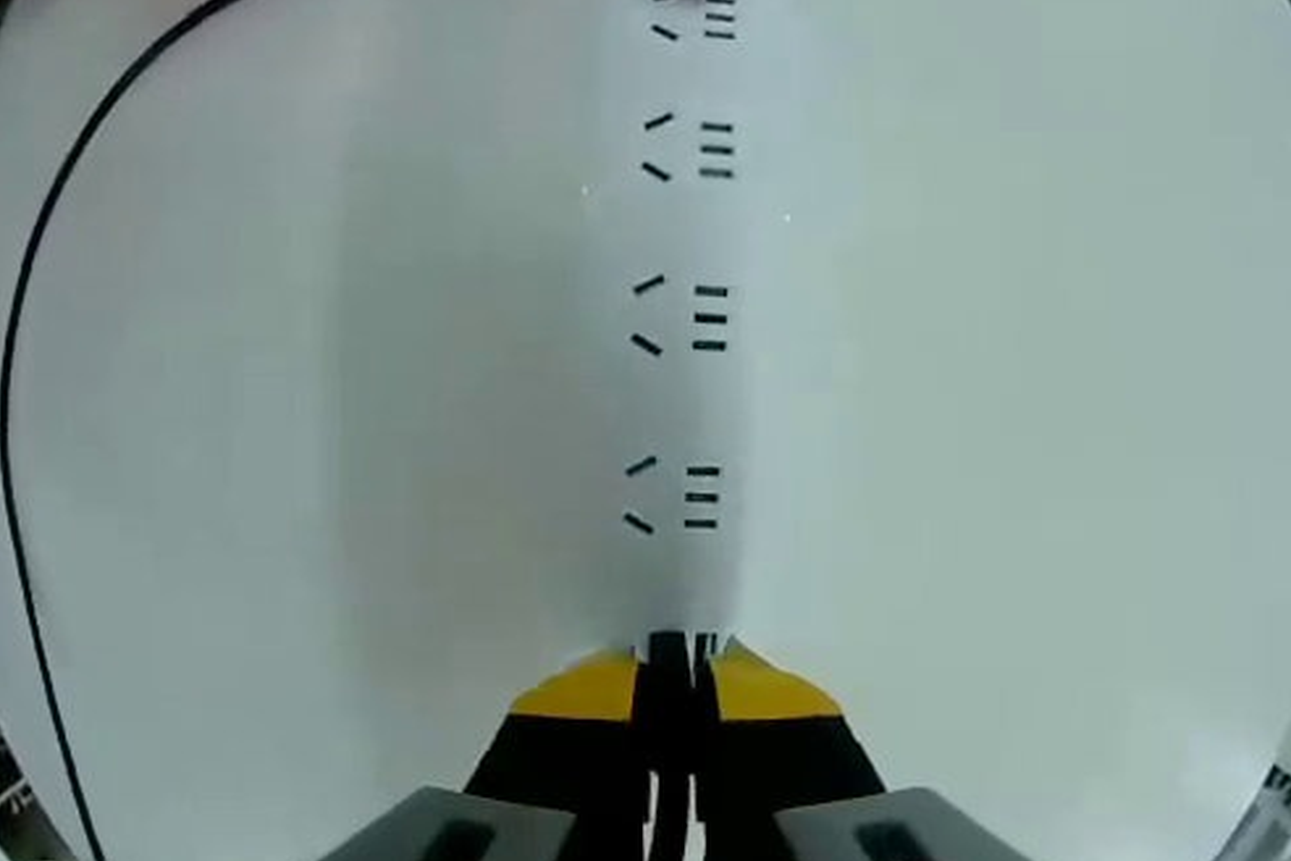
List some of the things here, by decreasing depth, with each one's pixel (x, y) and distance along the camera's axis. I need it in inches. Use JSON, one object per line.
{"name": "yellow object", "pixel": [602, 689], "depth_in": 3.5}
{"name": "yellow object", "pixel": [749, 689], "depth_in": 3.3}

